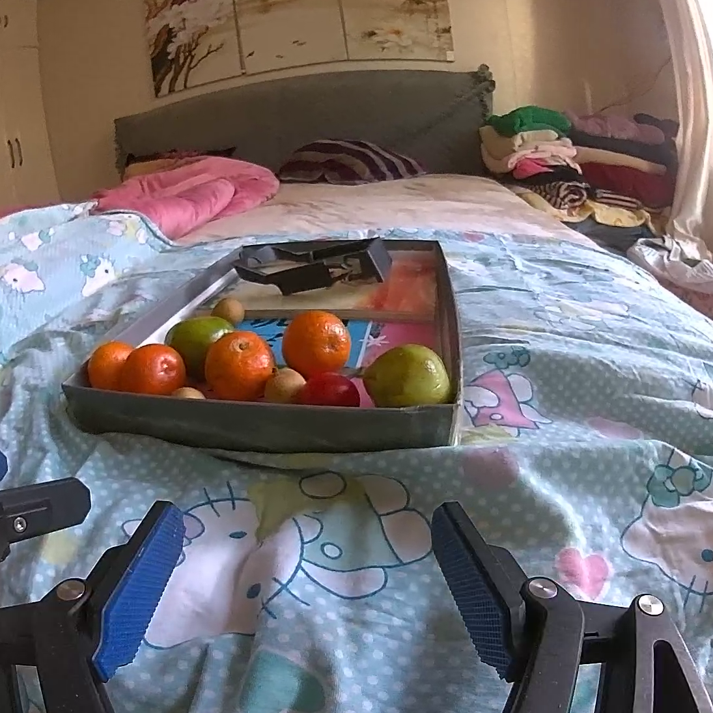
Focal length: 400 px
[request] Quick check: is the green fruit near (407, 376) less than 7 centimetres wide?
[reply] yes
[request] quick one: does the grey tray near (240, 426) move right or left to get to the green fruit near (407, 376)?
[reply] right
